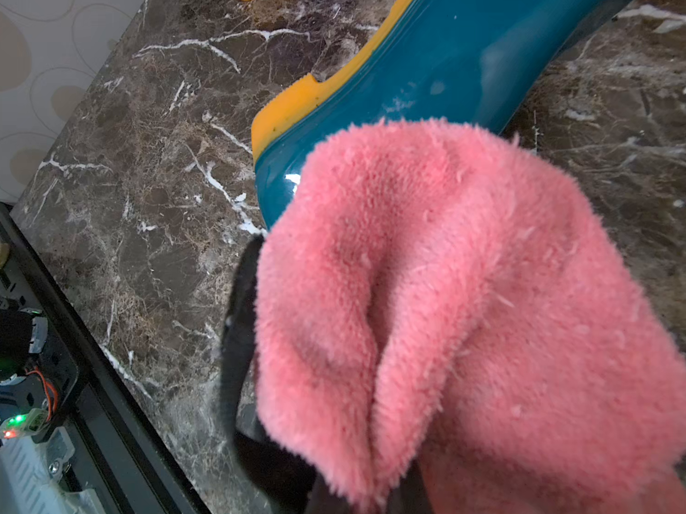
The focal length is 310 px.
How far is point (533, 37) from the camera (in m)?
0.141
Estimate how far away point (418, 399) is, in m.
0.070
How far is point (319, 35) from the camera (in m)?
0.297
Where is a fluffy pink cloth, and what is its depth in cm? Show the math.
Position in the image: (464, 340)
Edges: (256, 328), (663, 328)
Size in the image = 663 - 256 = 407 px
Real size ≈ 10.0 cm
Distance from the camera = focal length × real size / size in the image = 310 × 10.0 / 407 = 7.6 cm
